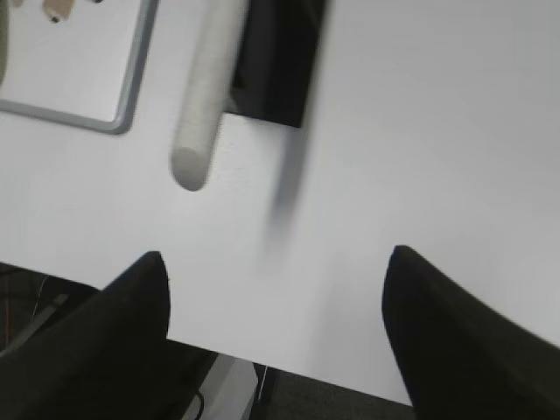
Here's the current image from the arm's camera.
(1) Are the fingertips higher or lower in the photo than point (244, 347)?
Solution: higher
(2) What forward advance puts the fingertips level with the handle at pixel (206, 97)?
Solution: ~1.0 inches
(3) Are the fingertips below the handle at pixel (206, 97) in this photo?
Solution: yes
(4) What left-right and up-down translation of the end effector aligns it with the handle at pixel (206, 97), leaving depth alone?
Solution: left 0.8 inches; up 1.9 inches
